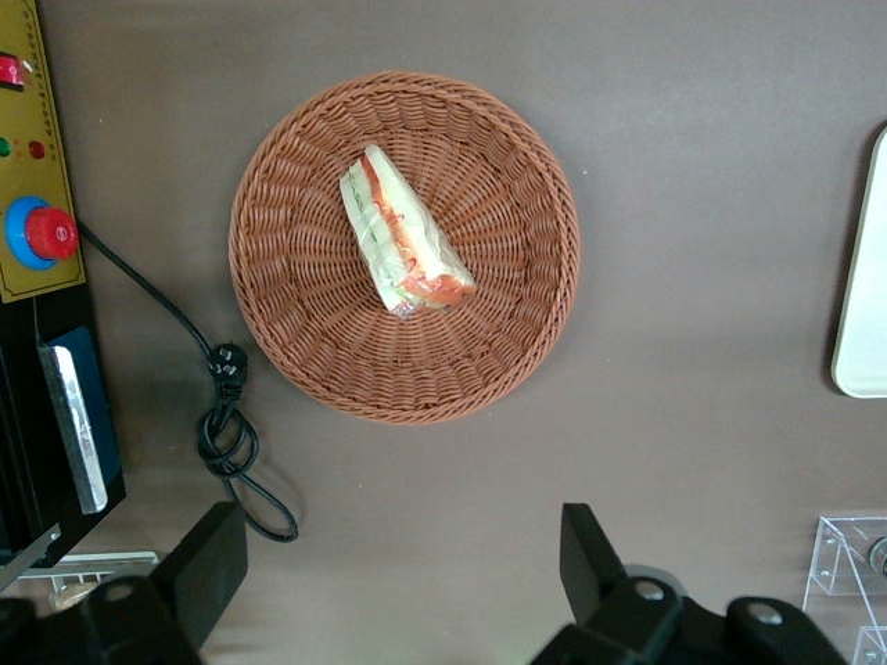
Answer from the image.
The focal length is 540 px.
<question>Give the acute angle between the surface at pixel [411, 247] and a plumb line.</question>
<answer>approximately 47°</answer>
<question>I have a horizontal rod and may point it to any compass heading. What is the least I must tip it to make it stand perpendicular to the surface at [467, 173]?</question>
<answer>approximately 84°</answer>
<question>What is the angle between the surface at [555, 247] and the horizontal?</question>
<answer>approximately 63°</answer>
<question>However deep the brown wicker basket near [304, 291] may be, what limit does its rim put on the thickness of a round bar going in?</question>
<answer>approximately 27 cm</answer>
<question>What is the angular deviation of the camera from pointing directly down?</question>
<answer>approximately 15°</answer>
